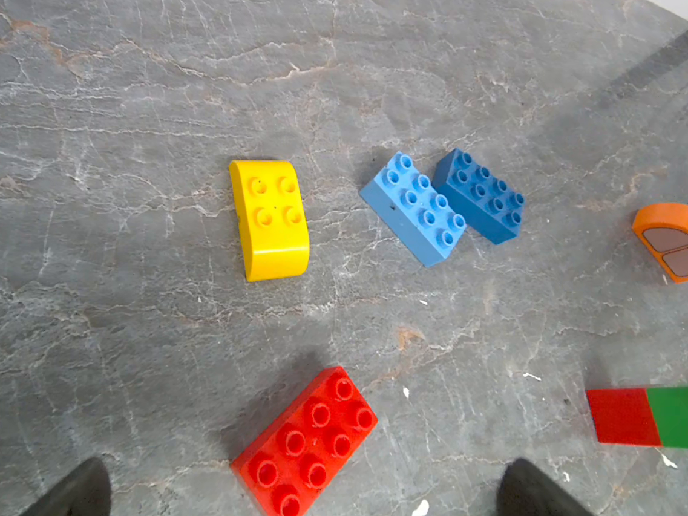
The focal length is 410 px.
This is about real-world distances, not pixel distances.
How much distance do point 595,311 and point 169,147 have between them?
1.076 ft

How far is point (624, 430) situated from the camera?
0.28m

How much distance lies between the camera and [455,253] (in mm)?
283

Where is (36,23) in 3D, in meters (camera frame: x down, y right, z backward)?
(-0.114, -0.159, -0.191)

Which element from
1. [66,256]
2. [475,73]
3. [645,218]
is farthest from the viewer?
[645,218]

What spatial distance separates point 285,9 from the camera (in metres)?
0.27

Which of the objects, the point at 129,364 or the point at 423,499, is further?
the point at 423,499

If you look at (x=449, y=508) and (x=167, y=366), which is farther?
(x=449, y=508)

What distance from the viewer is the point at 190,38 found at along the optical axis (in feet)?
0.76

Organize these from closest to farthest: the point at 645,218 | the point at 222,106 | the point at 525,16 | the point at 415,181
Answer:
the point at 222,106 < the point at 415,181 < the point at 645,218 < the point at 525,16

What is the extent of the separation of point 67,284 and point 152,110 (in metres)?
0.10

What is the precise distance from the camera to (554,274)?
0.33m

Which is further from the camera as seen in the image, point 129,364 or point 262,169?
point 262,169

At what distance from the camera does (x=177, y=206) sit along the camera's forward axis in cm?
20.1

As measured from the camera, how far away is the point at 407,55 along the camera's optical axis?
32.0 centimetres

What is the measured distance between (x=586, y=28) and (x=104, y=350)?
1.848 feet

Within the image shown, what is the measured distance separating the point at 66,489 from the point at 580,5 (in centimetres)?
61.5

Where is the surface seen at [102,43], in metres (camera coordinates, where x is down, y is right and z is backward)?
(-0.109, -0.132, -0.205)

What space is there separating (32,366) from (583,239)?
386mm

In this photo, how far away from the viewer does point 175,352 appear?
182mm

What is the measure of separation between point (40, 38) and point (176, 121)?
7.6 cm

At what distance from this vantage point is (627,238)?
0.39 meters

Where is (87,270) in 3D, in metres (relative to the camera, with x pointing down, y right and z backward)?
(0.005, -0.117, -0.173)
